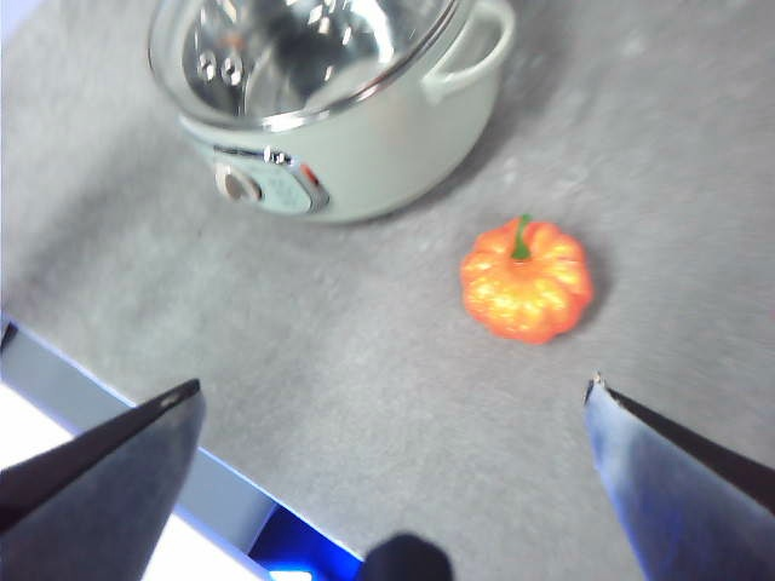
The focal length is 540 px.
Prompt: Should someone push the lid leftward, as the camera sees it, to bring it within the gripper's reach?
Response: no

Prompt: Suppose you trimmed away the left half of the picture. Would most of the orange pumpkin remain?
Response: yes

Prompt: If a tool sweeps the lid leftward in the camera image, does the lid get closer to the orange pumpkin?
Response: no

